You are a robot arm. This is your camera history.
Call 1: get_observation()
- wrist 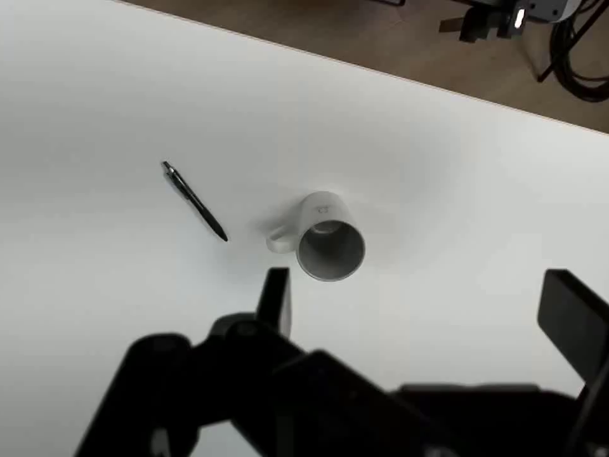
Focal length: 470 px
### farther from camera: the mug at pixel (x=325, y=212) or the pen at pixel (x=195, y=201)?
pen

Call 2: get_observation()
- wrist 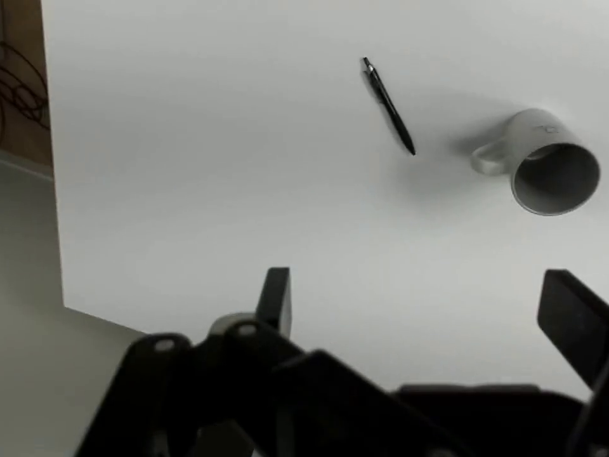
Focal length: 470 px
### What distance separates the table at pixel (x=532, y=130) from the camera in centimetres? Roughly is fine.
49

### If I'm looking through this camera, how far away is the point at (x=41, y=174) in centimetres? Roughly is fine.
183

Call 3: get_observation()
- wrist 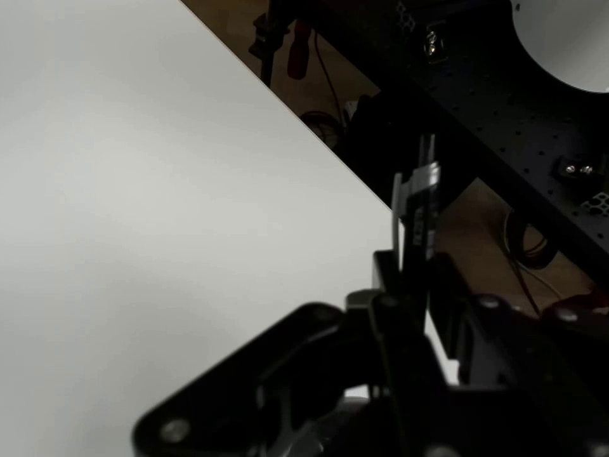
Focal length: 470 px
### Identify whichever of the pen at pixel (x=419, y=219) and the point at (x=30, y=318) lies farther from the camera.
point at (x=30, y=318)

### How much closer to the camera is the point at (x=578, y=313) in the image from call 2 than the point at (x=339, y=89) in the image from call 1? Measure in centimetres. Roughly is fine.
48

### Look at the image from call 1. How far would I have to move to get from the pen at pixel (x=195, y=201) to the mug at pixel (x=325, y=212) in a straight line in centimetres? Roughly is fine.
20

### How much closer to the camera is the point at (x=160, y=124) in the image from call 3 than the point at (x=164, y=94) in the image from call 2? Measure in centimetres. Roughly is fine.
21

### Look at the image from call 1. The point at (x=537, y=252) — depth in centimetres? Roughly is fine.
72

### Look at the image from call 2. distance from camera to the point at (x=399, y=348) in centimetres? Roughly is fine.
80

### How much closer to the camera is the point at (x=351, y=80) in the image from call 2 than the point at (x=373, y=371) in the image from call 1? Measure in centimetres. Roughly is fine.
21

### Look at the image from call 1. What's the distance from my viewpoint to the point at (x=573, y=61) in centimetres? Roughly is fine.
147

